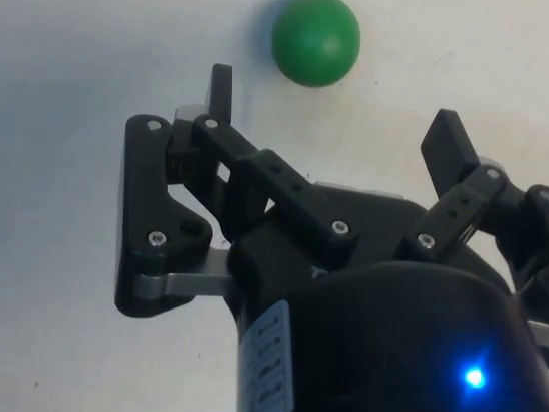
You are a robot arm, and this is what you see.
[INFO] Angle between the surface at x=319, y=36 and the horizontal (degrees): 25
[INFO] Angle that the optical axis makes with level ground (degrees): 49
